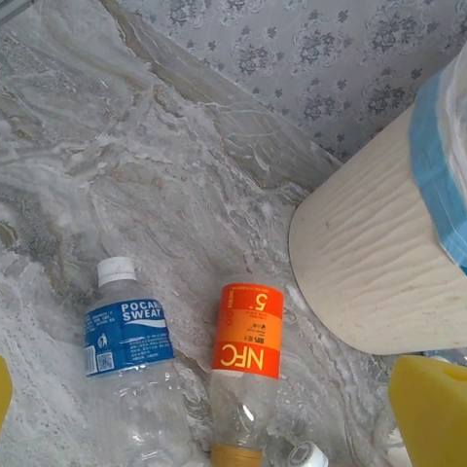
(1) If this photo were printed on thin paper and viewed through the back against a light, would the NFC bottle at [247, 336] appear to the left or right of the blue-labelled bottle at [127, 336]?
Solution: left
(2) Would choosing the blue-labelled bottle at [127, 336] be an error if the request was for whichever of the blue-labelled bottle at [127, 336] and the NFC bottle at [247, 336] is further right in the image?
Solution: yes
